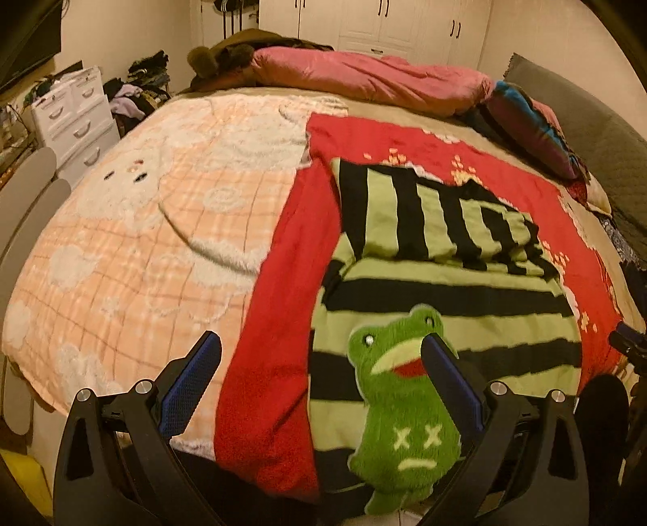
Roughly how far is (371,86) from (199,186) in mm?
694

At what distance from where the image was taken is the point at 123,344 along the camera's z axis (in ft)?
0.653

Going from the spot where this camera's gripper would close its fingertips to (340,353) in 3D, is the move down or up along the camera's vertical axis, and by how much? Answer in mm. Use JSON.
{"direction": "down", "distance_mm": 42}

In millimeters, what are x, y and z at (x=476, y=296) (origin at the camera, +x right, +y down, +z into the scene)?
(190, 37, 262)

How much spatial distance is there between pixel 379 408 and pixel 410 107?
922 mm

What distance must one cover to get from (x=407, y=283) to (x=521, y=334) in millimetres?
180

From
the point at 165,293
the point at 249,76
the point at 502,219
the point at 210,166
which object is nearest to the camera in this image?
the point at 165,293

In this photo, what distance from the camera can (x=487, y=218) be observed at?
13.78 inches

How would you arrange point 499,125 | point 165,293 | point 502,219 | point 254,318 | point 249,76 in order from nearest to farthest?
point 254,318 → point 165,293 → point 502,219 → point 499,125 → point 249,76

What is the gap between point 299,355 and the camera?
20.5cm

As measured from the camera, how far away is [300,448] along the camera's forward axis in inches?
6.59

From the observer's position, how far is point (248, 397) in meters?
0.181

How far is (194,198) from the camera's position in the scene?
34.5cm

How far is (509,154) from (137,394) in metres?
1.078

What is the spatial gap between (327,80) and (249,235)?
0.741m

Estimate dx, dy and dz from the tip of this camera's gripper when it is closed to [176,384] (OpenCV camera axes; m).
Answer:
(-0.051, 0.006, -0.062)

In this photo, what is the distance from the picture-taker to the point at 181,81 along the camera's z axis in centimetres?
178.0

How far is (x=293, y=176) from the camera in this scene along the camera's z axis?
39.4 cm

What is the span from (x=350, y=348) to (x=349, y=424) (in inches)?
2.71

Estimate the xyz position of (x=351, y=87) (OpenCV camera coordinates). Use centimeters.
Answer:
(10.3, -62.3, 69.8)

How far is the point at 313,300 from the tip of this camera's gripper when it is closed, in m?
0.111

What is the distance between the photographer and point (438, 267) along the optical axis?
0.283 metres

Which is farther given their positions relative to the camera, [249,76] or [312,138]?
[249,76]

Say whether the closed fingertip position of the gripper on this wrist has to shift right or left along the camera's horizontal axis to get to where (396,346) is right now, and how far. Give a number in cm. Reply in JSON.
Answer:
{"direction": "right", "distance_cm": 6.6}

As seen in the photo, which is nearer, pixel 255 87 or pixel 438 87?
pixel 438 87

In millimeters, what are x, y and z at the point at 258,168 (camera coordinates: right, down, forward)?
(-111, -173, 403)

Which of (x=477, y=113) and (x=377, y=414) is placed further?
(x=477, y=113)
